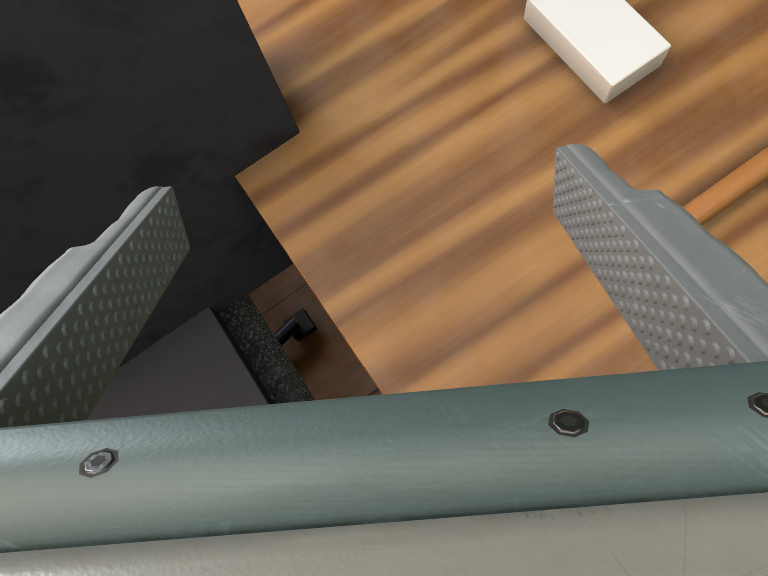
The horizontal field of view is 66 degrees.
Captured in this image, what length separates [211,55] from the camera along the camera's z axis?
1.294 feet

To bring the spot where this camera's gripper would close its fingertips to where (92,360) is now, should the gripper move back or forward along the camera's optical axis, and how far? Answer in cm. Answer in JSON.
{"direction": "back", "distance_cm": 6.6}

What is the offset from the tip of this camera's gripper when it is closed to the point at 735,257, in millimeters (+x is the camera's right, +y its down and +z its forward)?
(79, 24, -83)

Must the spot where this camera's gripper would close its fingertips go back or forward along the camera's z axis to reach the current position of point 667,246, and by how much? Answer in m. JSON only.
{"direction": "back", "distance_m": 0.077}

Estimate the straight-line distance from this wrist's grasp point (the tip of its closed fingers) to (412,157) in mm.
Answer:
314

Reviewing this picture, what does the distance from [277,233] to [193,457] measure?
440 mm

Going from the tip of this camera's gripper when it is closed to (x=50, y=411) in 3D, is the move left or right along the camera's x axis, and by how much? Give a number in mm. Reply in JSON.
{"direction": "left", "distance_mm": 62}

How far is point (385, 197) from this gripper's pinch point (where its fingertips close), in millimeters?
299

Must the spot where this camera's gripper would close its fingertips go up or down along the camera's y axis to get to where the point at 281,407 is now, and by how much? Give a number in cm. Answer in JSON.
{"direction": "down", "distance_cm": 4.7}

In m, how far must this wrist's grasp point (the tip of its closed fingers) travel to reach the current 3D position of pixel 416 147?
0.32

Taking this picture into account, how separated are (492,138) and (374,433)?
463mm

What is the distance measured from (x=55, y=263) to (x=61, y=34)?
0.23 m

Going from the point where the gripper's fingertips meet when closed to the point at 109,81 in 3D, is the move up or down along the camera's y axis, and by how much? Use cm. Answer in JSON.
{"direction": "up", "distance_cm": 9.5}

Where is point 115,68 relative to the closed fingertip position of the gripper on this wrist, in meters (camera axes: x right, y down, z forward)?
(-0.156, -0.102, 0.153)

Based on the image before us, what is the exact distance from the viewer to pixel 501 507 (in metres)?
0.06

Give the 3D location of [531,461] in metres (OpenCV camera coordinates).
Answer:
(0.017, 0.020, 0.068)

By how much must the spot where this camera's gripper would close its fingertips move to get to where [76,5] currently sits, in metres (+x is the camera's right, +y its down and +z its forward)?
(-0.155, -0.118, 0.107)

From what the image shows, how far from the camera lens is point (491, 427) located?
0.07 metres

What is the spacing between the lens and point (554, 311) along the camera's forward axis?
46.1cm

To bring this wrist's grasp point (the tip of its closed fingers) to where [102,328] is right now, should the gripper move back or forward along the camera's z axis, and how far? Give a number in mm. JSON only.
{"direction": "back", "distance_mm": 58}
